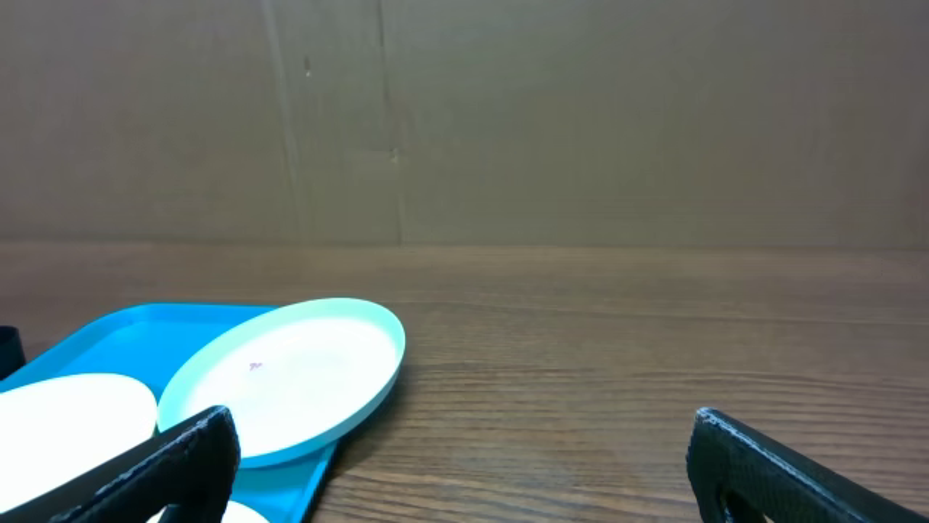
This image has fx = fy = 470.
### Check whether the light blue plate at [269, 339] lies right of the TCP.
No

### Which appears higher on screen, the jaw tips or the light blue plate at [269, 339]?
The light blue plate at [269, 339]

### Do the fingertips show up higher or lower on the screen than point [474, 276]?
Lower

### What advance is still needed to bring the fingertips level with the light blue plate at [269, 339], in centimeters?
28.3 cm

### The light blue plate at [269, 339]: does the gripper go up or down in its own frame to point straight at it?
Down

